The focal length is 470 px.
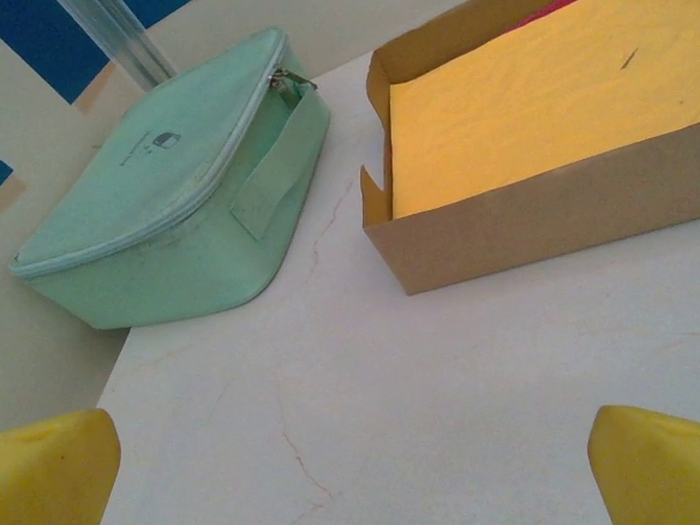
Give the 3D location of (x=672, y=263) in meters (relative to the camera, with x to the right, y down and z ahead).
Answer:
(0.143, 0.000, 0.210)

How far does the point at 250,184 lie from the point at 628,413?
28.0 centimetres

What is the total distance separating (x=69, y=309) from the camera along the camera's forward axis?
0.40 meters

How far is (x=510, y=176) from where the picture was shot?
0.862 ft

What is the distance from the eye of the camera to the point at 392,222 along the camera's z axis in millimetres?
229

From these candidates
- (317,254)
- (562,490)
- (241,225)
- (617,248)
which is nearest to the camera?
(562,490)

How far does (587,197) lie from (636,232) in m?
0.04

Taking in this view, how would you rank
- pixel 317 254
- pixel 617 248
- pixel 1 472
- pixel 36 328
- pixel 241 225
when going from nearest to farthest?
1. pixel 1 472
2. pixel 617 248
3. pixel 241 225
4. pixel 317 254
5. pixel 36 328

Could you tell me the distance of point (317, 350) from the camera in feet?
0.92

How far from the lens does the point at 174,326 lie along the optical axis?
36.9 cm

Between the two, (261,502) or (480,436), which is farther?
(261,502)

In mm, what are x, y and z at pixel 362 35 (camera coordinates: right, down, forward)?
(14, -266, 547)

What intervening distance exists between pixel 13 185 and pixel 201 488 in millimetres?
322

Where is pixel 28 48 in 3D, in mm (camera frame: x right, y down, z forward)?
(-315, -209, 450)

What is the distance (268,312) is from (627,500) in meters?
0.26

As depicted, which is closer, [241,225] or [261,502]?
[261,502]

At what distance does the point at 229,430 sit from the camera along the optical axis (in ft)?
0.90

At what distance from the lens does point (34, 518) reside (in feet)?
0.23

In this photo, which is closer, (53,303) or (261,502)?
(261,502)

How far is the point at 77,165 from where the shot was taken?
46.9 centimetres

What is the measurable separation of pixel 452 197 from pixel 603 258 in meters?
0.09

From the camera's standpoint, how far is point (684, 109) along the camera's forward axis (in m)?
0.23

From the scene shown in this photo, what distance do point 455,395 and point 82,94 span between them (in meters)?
0.50
